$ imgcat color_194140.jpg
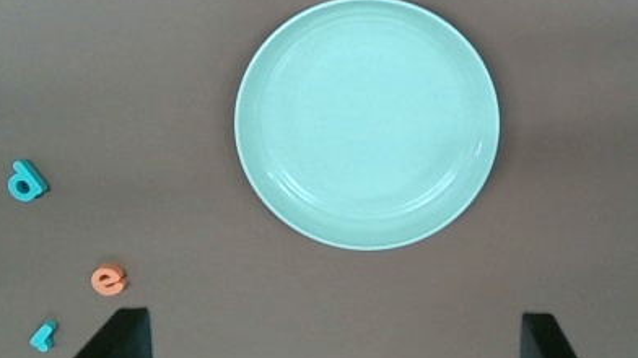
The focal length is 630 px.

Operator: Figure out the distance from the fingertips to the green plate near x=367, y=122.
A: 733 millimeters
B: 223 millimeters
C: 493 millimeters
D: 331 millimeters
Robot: D: 331 millimeters
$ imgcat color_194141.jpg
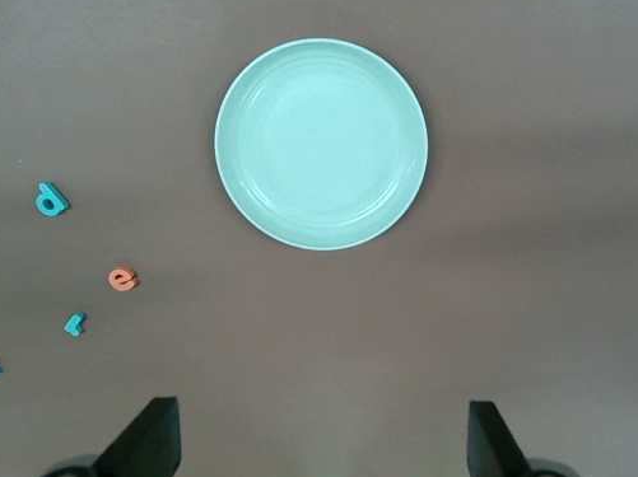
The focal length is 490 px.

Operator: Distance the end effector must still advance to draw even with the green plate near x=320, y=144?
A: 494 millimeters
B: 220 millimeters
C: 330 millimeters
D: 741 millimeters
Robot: C: 330 millimeters
